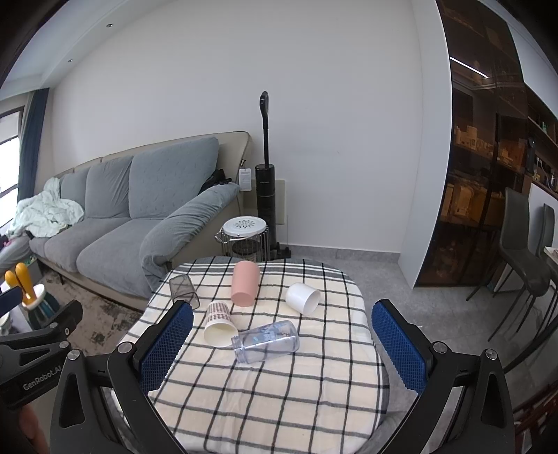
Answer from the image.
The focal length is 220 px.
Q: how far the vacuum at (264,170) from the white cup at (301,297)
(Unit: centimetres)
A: about 85.8 cm
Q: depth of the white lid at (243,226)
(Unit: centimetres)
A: about 89.2 cm
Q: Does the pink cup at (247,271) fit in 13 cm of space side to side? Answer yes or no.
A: yes
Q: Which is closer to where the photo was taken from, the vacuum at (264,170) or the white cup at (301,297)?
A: the white cup
